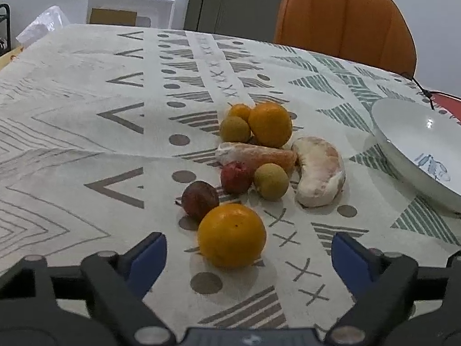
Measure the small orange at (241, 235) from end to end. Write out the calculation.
Physical size ≈ 4.0 cm
Edges: (197, 235), (266, 235)
Size in pixels = 266 - 197 = 69 px
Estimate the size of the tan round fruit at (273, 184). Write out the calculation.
Physical size ≈ 2.7 cm
Edges: (258, 168), (283, 194)
Size in pixels = √((283 - 258)² + (194 - 168)²) = 36 px
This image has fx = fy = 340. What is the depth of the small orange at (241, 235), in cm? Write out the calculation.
Distance from the camera = focal length × physical size / size in pixels = 340 × 4.0 / 69 = 19.7 cm
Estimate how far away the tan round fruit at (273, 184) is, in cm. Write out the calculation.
Distance from the camera = focal length × physical size / size in pixels = 340 × 2.7 / 36 = 25.5 cm
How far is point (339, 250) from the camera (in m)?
0.133
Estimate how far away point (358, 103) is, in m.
0.451
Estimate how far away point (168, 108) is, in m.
0.307
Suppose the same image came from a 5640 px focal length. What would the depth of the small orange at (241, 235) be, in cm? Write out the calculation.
Distance from the camera = focal length × physical size / size in pixels = 5640 × 4.0 / 69 = 327.0 cm
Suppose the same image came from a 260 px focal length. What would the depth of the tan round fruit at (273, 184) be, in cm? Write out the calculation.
Distance from the camera = focal length × physical size / size in pixels = 260 × 2.7 / 36 = 19.5 cm
